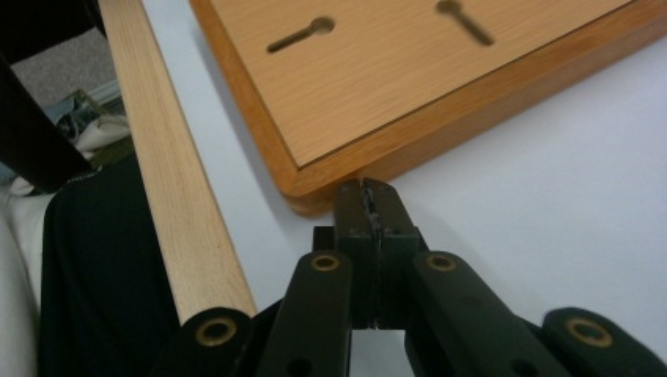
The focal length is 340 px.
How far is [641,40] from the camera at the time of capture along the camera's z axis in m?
0.123

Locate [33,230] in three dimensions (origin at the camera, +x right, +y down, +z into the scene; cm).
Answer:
(-22.1, 3.1, 25.1)

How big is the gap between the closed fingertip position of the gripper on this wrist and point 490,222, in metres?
0.044

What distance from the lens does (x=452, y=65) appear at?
11.4 cm

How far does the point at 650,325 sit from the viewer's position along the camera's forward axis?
9.5 cm

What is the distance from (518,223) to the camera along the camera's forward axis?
0.366 ft

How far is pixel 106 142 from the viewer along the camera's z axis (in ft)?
2.591

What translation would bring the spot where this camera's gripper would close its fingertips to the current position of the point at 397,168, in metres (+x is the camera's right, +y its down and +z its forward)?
(0.013, -0.013, 0.004)

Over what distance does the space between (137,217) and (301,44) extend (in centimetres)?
19.0

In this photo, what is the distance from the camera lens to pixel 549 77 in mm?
112

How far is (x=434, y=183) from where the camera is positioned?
0.122 meters

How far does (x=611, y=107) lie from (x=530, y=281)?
0.074 m

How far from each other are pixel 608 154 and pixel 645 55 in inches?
1.95

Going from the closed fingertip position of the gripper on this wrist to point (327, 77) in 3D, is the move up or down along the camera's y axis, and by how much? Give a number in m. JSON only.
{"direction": "up", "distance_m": 0.045}

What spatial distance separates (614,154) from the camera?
0.117 metres

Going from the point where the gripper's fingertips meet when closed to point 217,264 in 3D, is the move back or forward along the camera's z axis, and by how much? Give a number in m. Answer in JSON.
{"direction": "forward", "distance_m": 0.027}

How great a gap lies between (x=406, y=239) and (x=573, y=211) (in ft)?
0.242

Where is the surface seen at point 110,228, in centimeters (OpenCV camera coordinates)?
(-15.9, 2.9, 24.3)

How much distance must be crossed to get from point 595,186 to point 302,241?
100mm

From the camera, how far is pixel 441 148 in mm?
119

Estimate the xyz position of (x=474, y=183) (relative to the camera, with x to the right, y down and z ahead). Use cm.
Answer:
(5.0, -0.2, 12.0)

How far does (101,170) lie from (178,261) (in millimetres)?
196

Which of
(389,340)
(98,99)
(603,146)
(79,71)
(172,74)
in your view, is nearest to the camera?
(389,340)

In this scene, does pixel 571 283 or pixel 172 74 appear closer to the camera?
pixel 571 283

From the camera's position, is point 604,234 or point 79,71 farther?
point 79,71

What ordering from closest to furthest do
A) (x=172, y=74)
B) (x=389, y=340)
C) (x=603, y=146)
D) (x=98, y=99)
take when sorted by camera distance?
(x=389, y=340)
(x=603, y=146)
(x=172, y=74)
(x=98, y=99)

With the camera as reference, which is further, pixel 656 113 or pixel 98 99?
pixel 98 99
